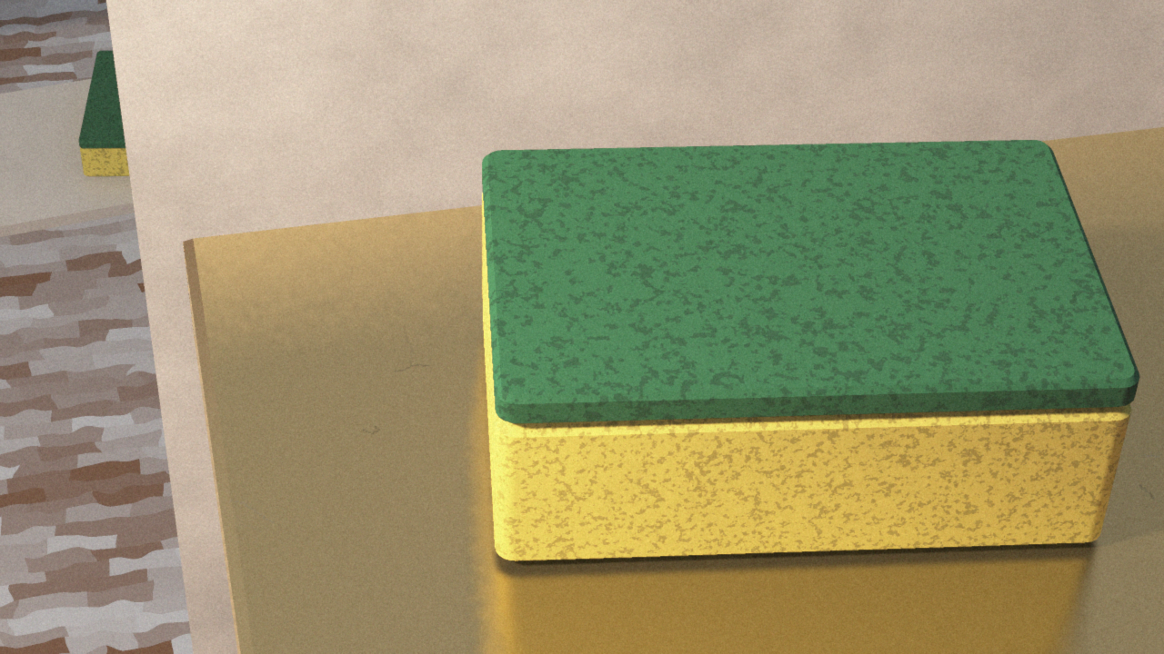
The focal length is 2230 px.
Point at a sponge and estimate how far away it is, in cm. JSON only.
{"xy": [795, 350], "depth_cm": 35.0}
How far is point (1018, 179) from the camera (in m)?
0.386
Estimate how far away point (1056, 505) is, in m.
0.362
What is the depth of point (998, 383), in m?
0.345
